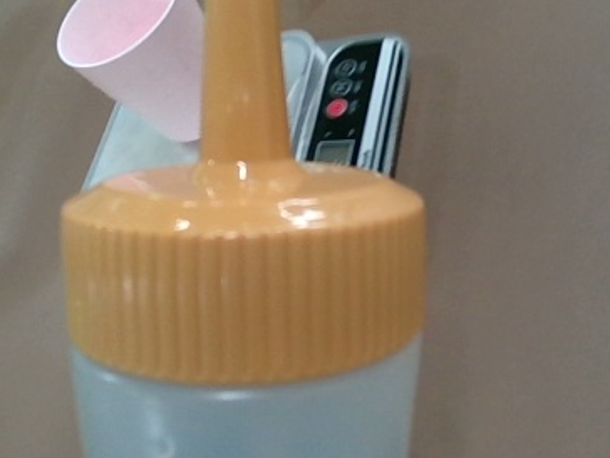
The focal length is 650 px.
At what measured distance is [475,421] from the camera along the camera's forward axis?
0.286 meters

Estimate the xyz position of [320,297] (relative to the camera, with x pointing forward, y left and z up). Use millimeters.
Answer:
(69, -2, -7)

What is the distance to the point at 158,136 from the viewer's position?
1.319 feet

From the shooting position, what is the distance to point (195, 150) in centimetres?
38.3

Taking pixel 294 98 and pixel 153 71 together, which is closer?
pixel 153 71

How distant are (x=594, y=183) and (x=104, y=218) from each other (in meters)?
0.289

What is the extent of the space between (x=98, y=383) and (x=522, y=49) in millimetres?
344

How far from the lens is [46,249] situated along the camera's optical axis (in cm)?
45.8

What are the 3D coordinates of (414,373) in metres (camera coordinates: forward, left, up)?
(0.125, -0.021, -0.028)

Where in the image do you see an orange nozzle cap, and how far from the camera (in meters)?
(243,274), 0.066 meters

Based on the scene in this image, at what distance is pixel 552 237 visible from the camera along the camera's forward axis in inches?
12.09

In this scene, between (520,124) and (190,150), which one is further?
(190,150)

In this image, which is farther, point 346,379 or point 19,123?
point 19,123

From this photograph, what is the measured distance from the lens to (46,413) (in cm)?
39.2

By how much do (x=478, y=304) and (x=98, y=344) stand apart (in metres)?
0.260

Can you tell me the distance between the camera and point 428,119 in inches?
14.48

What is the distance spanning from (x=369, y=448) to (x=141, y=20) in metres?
0.329

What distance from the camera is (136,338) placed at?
0.226 feet
